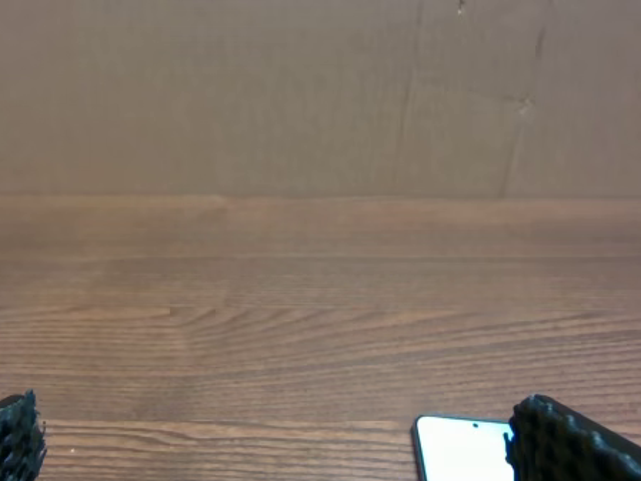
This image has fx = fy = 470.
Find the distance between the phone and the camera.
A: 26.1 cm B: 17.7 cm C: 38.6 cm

A: 26.1 cm

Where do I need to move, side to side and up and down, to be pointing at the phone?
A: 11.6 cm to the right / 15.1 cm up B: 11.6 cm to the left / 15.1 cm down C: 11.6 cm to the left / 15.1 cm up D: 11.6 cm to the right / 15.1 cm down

D: 11.6 cm to the right / 15.1 cm down

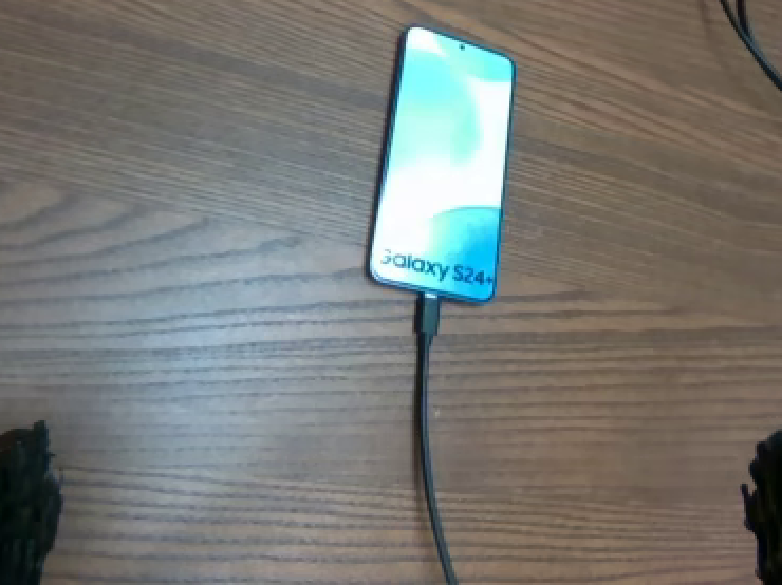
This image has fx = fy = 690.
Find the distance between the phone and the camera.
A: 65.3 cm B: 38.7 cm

B: 38.7 cm

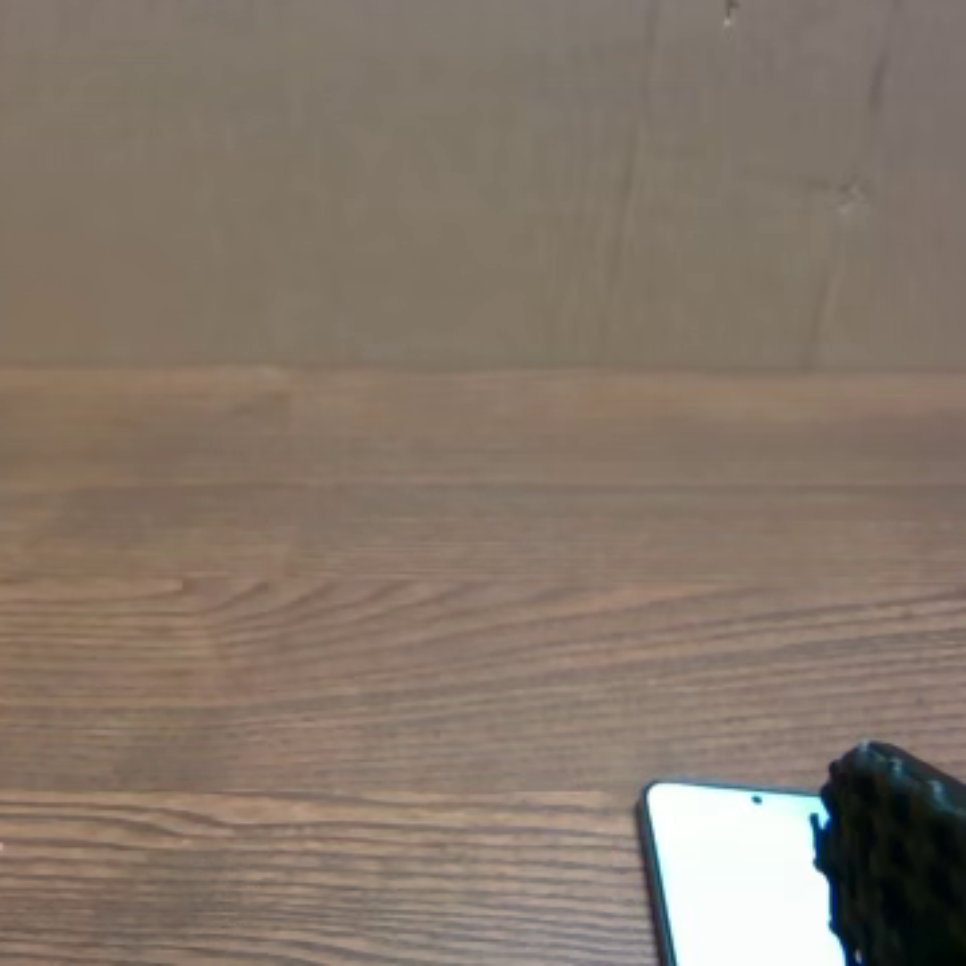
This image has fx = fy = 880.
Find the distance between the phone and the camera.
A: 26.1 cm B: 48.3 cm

A: 26.1 cm

